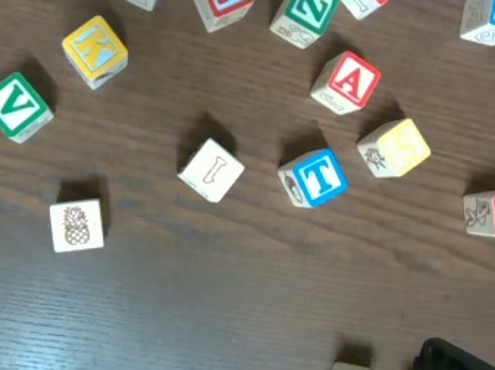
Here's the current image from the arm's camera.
A crop window starts centred on the image; to move it farther from the pineapple block at column 77, row 226, should it slide left or right?
right

Would shifting the yellow block at column 406, row 150 a little to the left in the picture bring it closer to the yellow-topped cube at column 96, row 52 there?
yes

A cursor meant for the pineapple block at column 77, row 226 was placed on the yellow block at column 406, row 150 by mistake. Which direction, as seen in this photo, corrects it: right or left?
left

From the wrist camera's view, if the gripper slides right, is it moving away from or toward the yellow-topped cube at column 96, row 52?
away from

